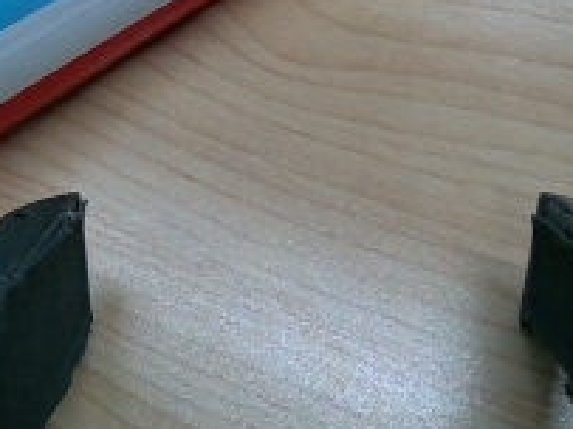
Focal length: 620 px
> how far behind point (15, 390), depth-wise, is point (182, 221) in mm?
48 mm.
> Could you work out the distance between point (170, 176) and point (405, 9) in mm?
67 mm.
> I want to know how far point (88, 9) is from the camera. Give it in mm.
108 mm.
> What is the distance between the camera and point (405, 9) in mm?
141 mm.
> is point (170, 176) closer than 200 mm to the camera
Yes.
